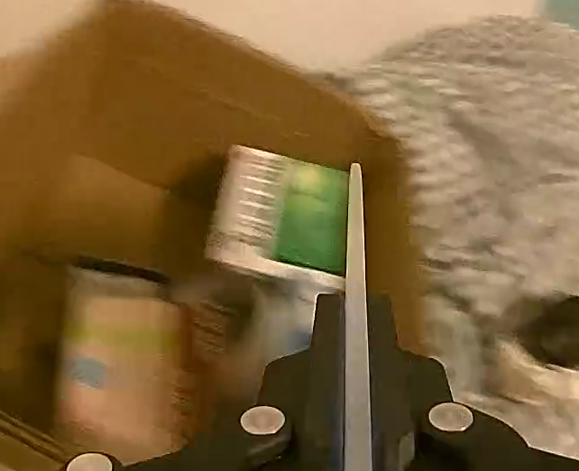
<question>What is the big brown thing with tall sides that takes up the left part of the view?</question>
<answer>It looks like an open cardboard box with some items inside.</answer>
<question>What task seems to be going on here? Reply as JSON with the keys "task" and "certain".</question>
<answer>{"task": "picking up items from a box or placing items into it", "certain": false}</answer>
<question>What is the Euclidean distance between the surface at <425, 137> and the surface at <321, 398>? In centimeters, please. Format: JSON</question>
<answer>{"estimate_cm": 42.7}</answer>
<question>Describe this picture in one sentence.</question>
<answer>A blurry view shows a black gripper over an open cardboard box holding a few packaged items, including a green and white one, with rumpled grey fabric to the right.</answer>
